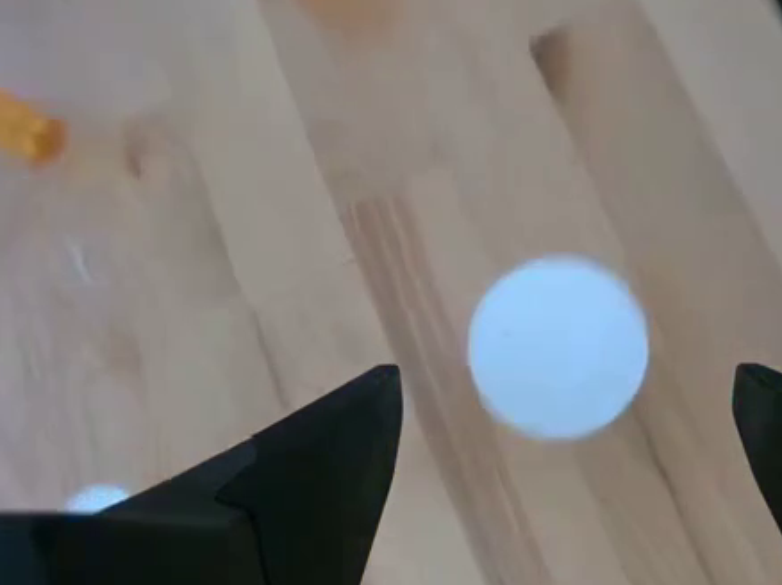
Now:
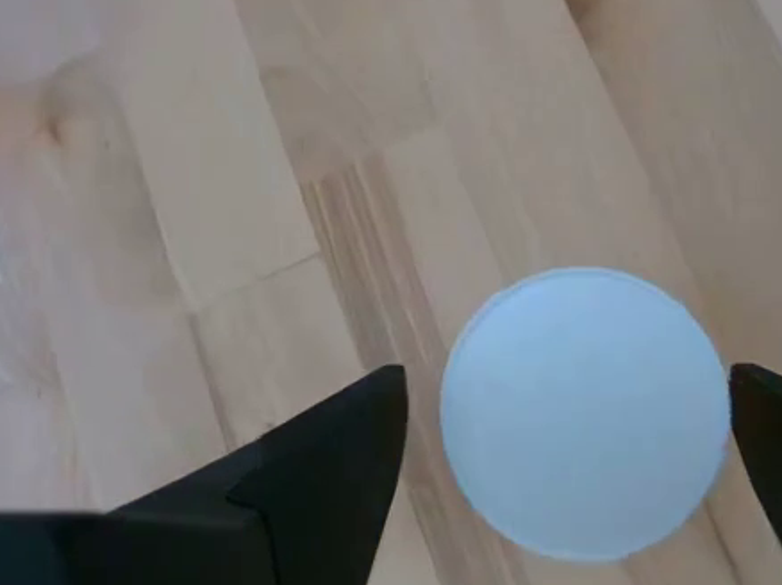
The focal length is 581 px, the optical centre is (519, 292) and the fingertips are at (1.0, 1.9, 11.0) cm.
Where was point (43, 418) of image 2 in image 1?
[129, 397]
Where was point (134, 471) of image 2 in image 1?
[204, 440]
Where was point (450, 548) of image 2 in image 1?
[461, 482]
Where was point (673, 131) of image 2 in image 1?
[619, 168]
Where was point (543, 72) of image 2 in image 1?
[524, 126]
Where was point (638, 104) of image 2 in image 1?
[593, 149]
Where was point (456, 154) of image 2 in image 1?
[457, 186]
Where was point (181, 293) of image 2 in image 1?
[241, 292]
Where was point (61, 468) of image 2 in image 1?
[143, 438]
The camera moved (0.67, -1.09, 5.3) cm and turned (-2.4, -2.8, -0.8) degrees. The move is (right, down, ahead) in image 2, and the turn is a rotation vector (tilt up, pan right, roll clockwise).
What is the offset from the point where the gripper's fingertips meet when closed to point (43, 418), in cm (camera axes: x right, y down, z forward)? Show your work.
Same point in image 1: (129, 397)
Lens distortion: small
With the camera's turn undone = (129, 397) rotated by (2.4, 2.8, 0.8) degrees = (170, 364)
Shift in x = 170 − 43 = 127 px
Pixels from centre = 170 − 519 = -349 px
Depth = (focal length × move right − pixels from centre × move ahead) ÷ shift = (581 × 0.67 − (-349) × 5.3) ÷ 127 = (389.27 − (-1849.7)) ÷ 127 = 2238.97 ÷ 127 = 17.6 cm
Right of the camera ≈ -14.6 cm
Down from the camera ≈ 3.9 cm
From the fingertips = (right, down, depth) − fingertips = (-14.6, 3.9, 17.6) − (1.0, 1.9, 11.0) = (-15.6, 2.0, 6.6) cm
If I closed now, would that point be between the fingertips? no
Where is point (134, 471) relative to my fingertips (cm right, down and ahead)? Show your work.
Same point in image 1: (204, 440)
Lens distortion: small
With the camera's turn undone = (204, 440) rotated by (2.4, 2.8, 0.8) degrees = (241, 407)
Shift in x = 241 − 134 = 107 px
Pixels from centre = 241 − 519 = -278 px
Depth = (focal length × move right − pixels from centre × move ahead) ÷ shift = (581 × 0.67 − (-278) × 5.3) ÷ 107 = (389.27 − (-1473.4)) ÷ 107 = 1862.67 ÷ 107 = 17.4 cm
Right of the camera ≈ -11.7 cm
Down from the camera ≈ 5.4 cm
From the fingertips = (right, down, depth) − fingertips = (-11.7, 5.4, 17.4) − (1.0, 1.9, 11.0) = (-12.7, 3.5, 6.4) cm
If I closed now, would that point be between the fingertips? no
